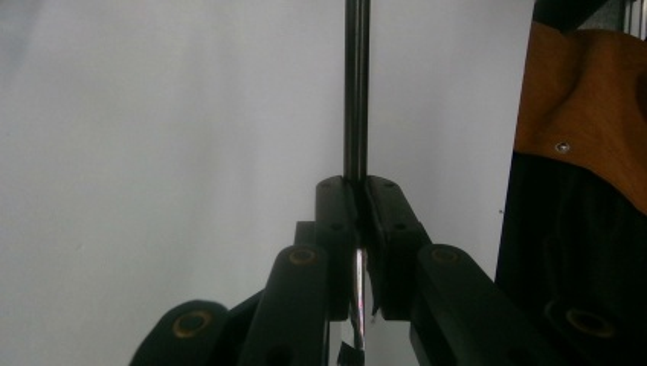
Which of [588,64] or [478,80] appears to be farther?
[588,64]

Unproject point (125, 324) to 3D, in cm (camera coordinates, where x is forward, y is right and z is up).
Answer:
(16.0, -9.7, -6.9)

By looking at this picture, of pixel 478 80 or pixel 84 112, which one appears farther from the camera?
pixel 478 80

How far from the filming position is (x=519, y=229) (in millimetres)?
255

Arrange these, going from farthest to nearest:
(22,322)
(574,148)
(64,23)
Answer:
(574,148) > (64,23) > (22,322)

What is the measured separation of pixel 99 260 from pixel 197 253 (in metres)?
0.046

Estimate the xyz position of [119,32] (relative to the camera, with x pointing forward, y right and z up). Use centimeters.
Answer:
(17.8, -11.1, 8.2)

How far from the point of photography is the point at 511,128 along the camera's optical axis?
0.207m

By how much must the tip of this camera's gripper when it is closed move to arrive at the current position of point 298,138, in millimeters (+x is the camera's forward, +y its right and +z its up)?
(73, -24, 33)

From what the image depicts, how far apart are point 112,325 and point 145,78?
0.127m

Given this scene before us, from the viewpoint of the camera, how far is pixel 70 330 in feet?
0.513

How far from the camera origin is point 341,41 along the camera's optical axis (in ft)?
0.650

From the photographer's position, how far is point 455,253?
0.072 meters

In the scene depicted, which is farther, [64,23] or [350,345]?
[64,23]

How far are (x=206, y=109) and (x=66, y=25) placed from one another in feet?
0.278

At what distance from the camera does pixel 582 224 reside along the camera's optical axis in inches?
9.16

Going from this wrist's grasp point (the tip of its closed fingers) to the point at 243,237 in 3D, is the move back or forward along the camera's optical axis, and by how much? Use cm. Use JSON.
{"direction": "forward", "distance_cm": 6.1}

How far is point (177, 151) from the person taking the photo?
0.574 ft

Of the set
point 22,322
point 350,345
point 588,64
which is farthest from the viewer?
point 588,64

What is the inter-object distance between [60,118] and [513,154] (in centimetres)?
30.4

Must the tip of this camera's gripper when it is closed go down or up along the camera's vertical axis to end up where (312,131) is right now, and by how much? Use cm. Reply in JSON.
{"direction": "up", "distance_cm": 3.7}

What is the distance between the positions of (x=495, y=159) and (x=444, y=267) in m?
0.161

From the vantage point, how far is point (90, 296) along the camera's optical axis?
16.0cm

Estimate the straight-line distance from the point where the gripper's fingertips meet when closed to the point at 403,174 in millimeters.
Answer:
88

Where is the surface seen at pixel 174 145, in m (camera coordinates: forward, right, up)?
(0.175, -0.079, 0.020)

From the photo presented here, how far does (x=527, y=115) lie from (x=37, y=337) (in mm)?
353

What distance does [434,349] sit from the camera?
0.066 meters
